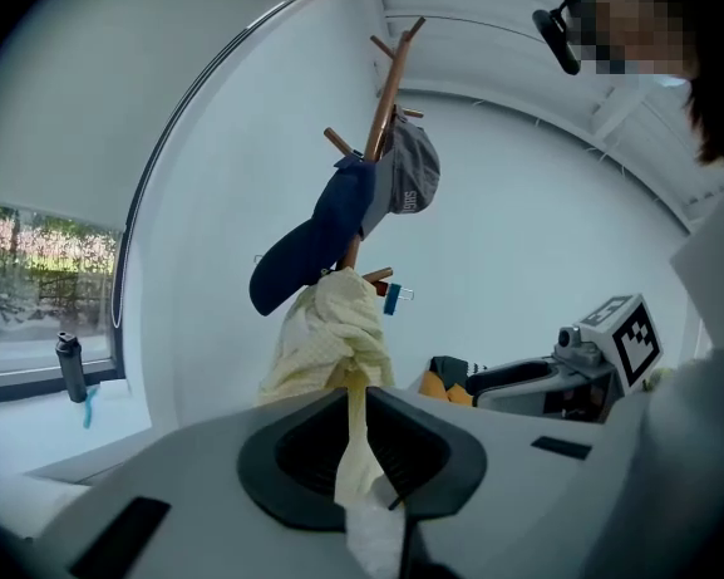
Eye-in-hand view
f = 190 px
Of point (458, 315) and point (310, 398), nearest the camera position is point (310, 398).
Seen from the camera, point (489, 145) lies at a depth of 42.9 inches.
The extra depth of point (410, 339) over point (282, 199) is 18.2 inches.
The direct distance between point (410, 339) and point (240, 398) works out to 38.6 inches.
The depth gap between point (182, 286) and the farther point (240, 398) is 11.0 inches.
